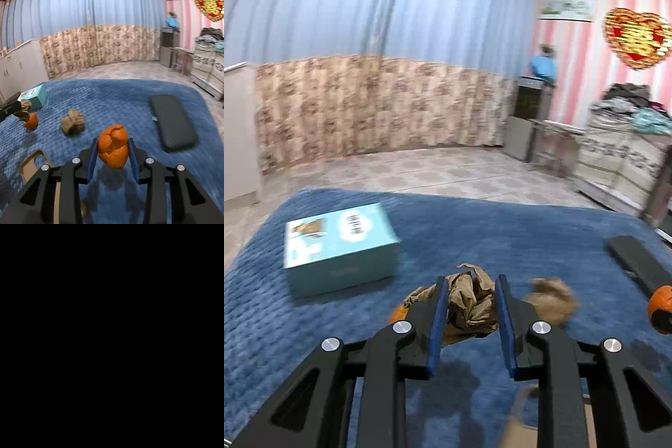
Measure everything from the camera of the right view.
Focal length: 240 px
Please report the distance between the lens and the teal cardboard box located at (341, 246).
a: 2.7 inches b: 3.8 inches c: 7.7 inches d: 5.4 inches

c: 7.7 inches

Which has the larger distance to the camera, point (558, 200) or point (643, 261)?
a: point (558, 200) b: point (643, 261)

a: point (558, 200)

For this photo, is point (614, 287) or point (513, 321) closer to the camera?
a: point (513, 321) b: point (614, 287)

a: point (513, 321)

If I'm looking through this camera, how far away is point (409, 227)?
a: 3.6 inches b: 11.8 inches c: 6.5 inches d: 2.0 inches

b: 11.8 inches

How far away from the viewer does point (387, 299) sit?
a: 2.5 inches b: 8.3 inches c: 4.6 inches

b: 8.3 inches

